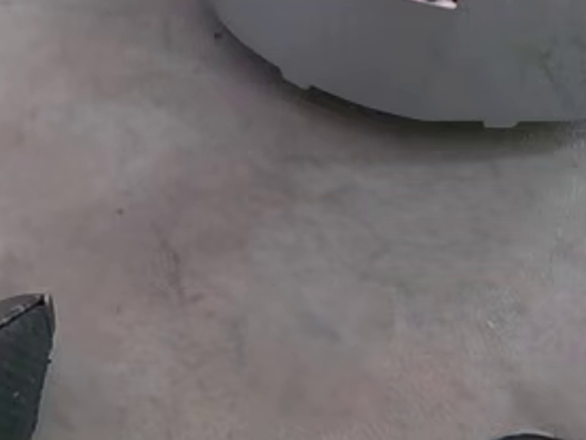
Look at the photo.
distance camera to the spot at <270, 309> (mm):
117
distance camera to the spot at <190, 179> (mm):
133
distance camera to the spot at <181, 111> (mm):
144
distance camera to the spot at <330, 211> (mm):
132
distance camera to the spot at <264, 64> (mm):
157
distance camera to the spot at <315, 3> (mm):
137
